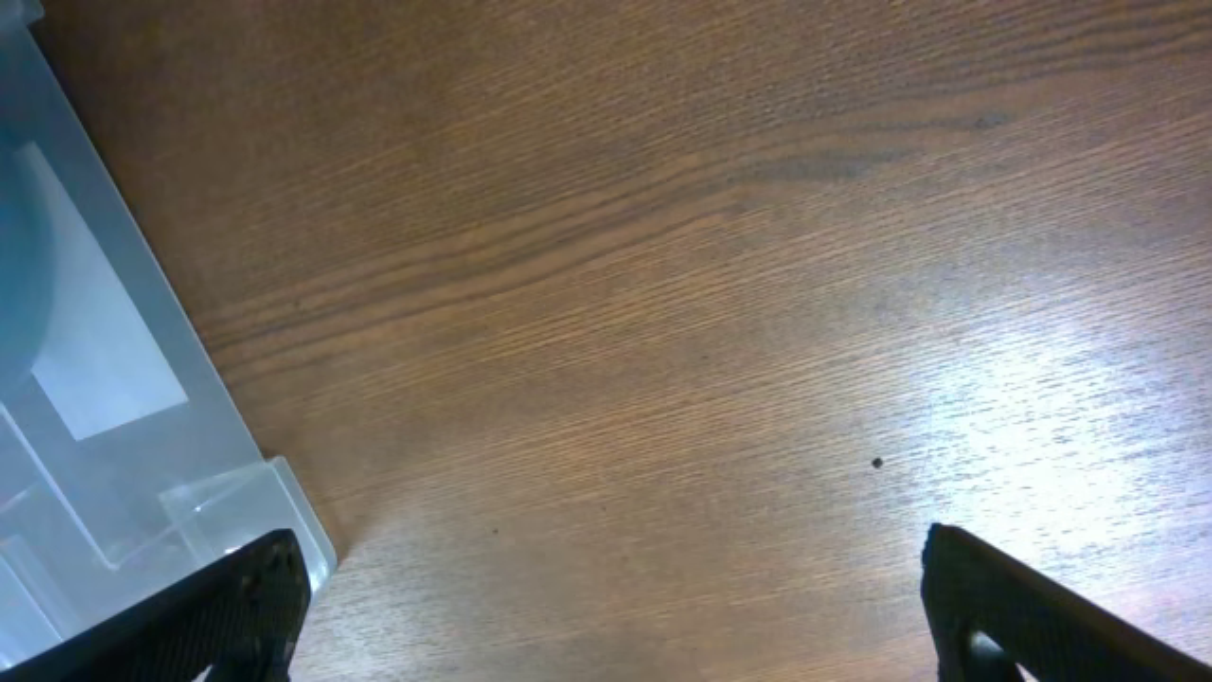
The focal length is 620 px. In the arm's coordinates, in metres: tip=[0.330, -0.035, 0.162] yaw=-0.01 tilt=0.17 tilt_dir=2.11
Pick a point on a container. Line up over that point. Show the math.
Container: pixel (141, 484)
Spot straight below the gripper: (639, 309)
Offset right in the image: about -0.248 m
Offset up in the image: about -0.096 m
Image right, in the arm's axes = (cos(yaw), sin(yaw)) = (cos(-0.01), sin(-0.01)) = (1.000, -0.010)
Image up, in the arm's axes = (-sin(yaw), cos(yaw)) = (0.010, 1.000)
Move = offset right * image right + offset up * image up = -0.248 * (1.000, -0.010) + (-0.096) * (0.010, 1.000) = (-0.249, -0.094) m
New position = tip + move = (0.330, -0.035) + (-0.249, -0.094) = (0.081, -0.129) m
Distance to move = sqrt((-0.249)^2 + (-0.094)^2) = 0.266 m
Already lined up (within 0.02 m)? 0.266 >= 0.02, so no
